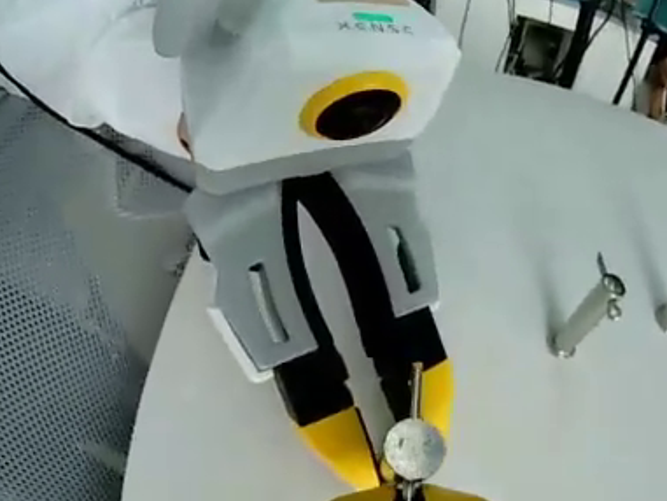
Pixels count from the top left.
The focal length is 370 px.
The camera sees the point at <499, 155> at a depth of 302mm.
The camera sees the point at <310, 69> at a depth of 72mm.
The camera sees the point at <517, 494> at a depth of 129mm.
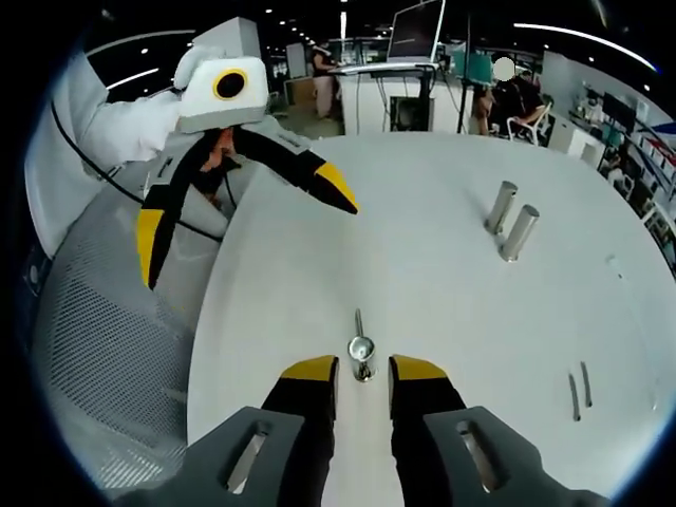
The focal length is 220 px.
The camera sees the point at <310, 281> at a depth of 208mm.
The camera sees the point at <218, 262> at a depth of 236mm.
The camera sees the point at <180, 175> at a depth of 118mm.
